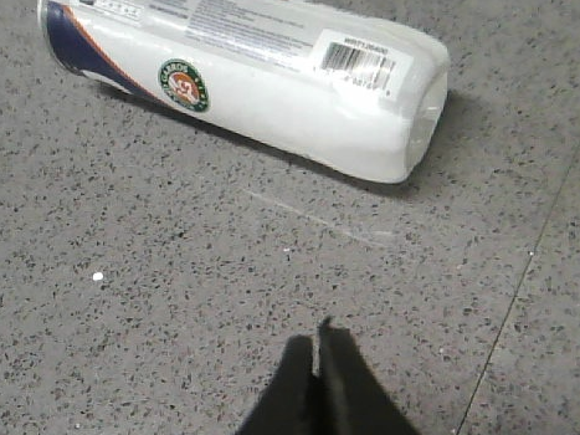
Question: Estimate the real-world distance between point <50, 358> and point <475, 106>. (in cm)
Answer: That's roughly 25.4 cm.

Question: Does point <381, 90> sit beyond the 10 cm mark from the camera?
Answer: Yes.

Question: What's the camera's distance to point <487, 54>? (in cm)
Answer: Maybe 34.6 cm.

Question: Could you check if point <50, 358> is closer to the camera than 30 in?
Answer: Yes.

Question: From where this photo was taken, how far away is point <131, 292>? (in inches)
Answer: Around 12.3 in.

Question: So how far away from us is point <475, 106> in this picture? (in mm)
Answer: Close to 331 mm.

